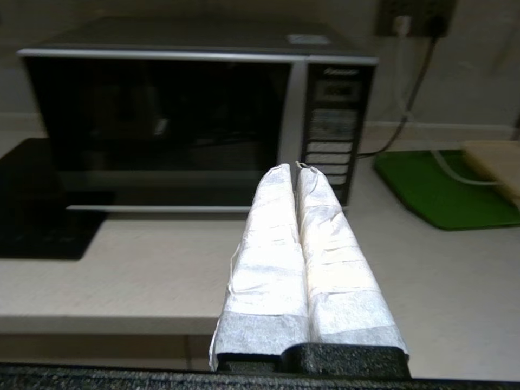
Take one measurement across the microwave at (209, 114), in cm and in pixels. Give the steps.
Real size ≈ 47.3 cm
Endpoints: (40, 114), (364, 114)
Size in the image = 364 − 40 = 324 px
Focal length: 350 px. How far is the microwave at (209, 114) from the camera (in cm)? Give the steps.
Depth = focal length × real size ÷ size in the image = 350 × 47.3 ÷ 324 = 51.1 cm
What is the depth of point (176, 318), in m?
0.456
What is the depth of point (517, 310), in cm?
48.1
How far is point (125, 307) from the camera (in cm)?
46.3
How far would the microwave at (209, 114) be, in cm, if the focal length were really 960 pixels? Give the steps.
Depth = focal length × real size ÷ size in the image = 960 × 47.3 ÷ 324 = 140.1 cm
